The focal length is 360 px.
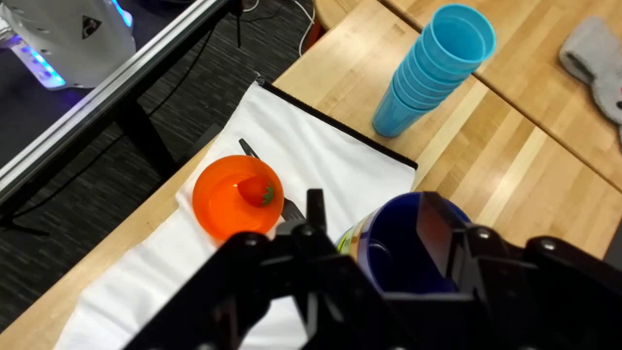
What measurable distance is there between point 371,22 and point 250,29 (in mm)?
1224

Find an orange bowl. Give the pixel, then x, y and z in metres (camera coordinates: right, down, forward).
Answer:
[218,209], at (-0.129, 0.048, 0.497)

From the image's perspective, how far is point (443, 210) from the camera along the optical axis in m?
0.14

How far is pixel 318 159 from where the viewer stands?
554 mm

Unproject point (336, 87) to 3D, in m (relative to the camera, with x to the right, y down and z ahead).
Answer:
(0.041, -0.147, 0.601)

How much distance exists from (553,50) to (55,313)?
933 millimetres

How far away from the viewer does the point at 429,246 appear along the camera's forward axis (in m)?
0.16

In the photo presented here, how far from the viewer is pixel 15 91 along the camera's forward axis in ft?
1.80

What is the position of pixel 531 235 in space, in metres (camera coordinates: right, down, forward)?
(0.356, 0.098, 0.577)

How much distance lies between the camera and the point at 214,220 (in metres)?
0.49

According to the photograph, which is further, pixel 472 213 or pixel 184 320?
pixel 472 213

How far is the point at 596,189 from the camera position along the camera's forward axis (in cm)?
62.3

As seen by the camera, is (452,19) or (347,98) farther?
(347,98)

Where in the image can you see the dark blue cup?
[403, 248]

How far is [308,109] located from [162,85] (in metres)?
1.22

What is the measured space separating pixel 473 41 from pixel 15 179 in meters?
0.64

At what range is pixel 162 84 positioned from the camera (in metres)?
1.56

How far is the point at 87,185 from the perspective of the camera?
133.3 cm

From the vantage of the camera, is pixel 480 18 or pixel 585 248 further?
pixel 585 248
